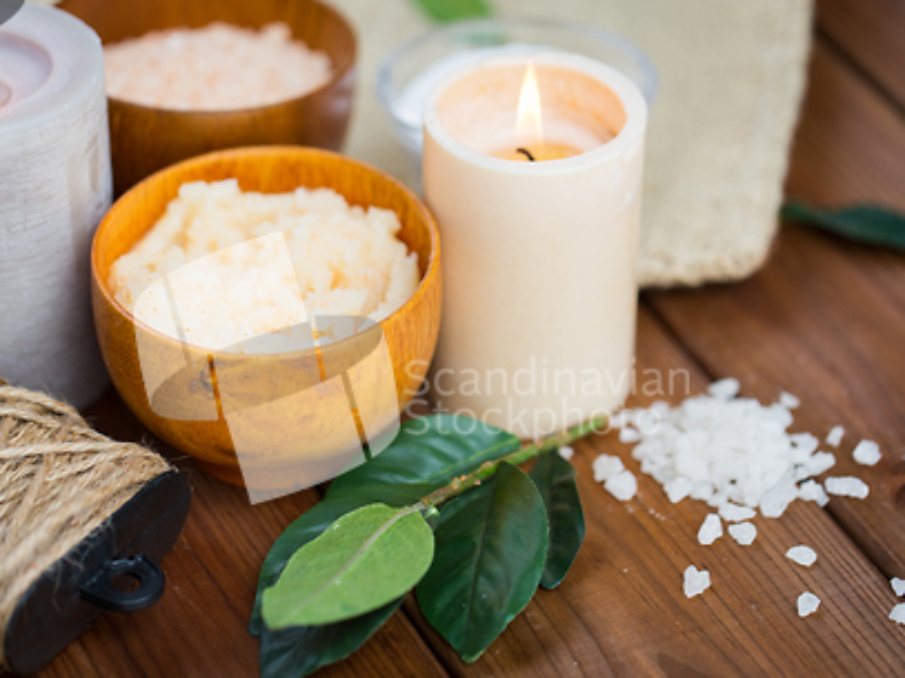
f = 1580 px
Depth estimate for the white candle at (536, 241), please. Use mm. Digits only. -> 458
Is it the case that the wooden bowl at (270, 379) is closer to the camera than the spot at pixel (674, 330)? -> Yes.
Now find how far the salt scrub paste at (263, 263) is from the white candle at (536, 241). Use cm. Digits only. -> 7.9
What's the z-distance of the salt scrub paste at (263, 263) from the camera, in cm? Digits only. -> 45.5
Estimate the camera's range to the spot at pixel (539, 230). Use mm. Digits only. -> 456
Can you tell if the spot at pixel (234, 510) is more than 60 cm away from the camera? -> No.
